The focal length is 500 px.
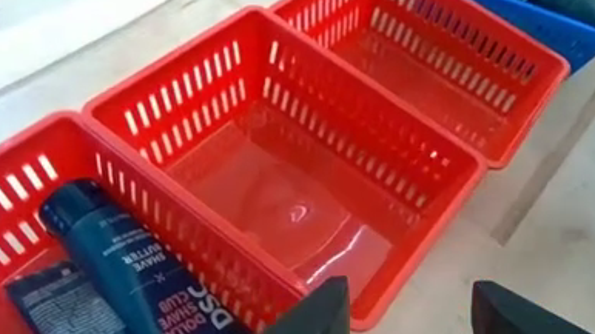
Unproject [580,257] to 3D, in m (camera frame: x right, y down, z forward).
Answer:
(0.178, 0.057, 0.291)

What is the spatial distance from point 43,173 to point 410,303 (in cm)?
19.1

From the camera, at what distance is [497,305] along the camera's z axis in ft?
0.280

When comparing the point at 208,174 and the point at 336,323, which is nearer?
the point at 336,323

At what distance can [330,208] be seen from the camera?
0.293m

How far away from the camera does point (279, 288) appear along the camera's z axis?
20.3cm

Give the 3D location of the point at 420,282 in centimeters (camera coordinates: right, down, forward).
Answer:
(6.9, 6.5, 27.2)

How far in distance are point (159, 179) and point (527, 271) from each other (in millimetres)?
213

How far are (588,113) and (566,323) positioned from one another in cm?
35.4

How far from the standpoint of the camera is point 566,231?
301 mm

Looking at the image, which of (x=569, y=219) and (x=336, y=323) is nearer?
(x=336, y=323)

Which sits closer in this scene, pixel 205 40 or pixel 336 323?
pixel 336 323

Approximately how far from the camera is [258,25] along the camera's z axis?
0.293 meters

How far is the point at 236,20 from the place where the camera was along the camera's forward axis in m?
0.284

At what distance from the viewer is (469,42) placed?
0.333 metres

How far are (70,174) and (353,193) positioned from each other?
0.149 m

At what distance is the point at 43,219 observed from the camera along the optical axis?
0.247 meters

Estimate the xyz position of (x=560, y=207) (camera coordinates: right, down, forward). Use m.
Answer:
(0.176, 0.026, 0.313)

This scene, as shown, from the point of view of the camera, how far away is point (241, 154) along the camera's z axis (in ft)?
1.012

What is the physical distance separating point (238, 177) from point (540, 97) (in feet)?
0.602

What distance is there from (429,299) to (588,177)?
0.161 m
